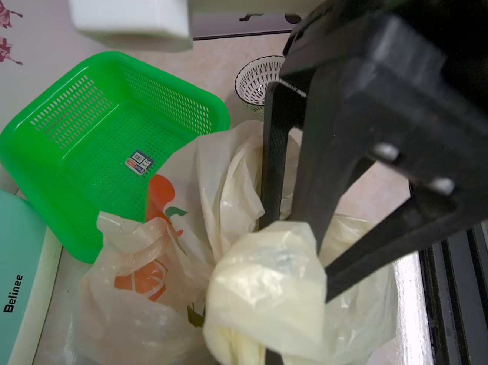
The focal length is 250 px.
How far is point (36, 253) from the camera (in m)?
0.359
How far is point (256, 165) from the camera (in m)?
0.126
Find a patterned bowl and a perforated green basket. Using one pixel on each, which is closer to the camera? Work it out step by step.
Patterned bowl: pixel (259, 73), depth ≈ 46.3 cm
Perforated green basket: pixel (118, 108), depth ≈ 54.6 cm
Compare the depths: 46.3 < 54.6
Closer to the camera: patterned bowl
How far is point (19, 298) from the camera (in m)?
0.326
